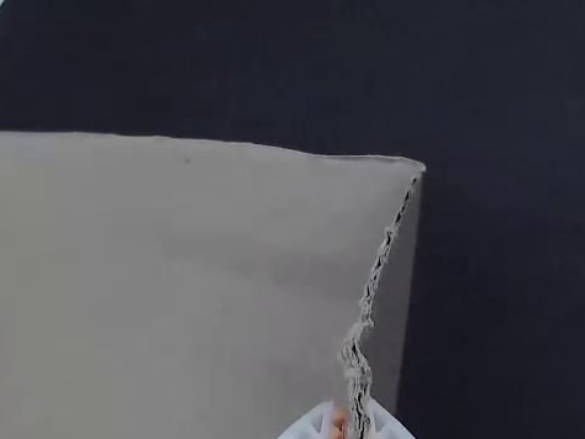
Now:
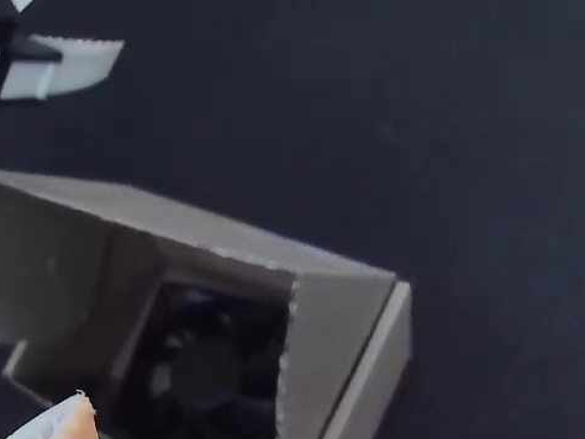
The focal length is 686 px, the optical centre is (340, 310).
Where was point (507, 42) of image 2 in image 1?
[510, 43]
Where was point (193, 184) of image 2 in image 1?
hidden
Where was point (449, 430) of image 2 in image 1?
out of view
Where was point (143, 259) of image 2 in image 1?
out of view
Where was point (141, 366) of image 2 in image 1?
out of view
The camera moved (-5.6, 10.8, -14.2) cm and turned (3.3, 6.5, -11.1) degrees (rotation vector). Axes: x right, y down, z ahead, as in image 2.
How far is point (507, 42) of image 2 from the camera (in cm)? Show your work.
Match in image 1: (510, 43)
Lens distortion: too large to triangulate
Estimated depth ~ 50.7 cm
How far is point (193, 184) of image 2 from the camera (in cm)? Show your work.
Match in image 1: hidden, so can't triangulate
Estimated depth ~ 47.2 cm
